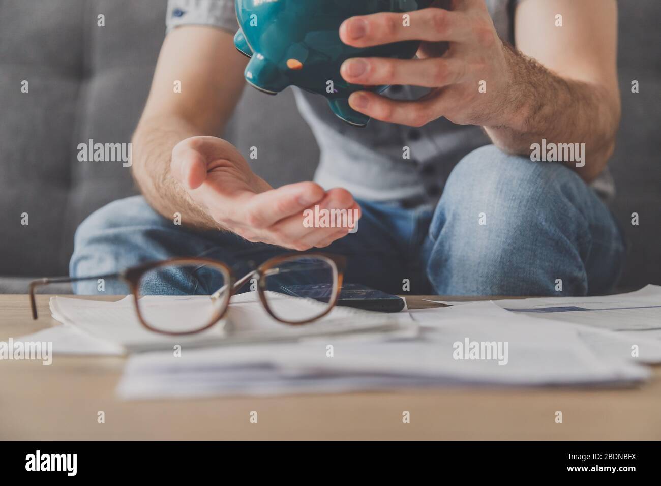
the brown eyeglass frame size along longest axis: 18.1 centimeters
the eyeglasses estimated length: 20.2 centimeters
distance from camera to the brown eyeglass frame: 44.6 centimeters
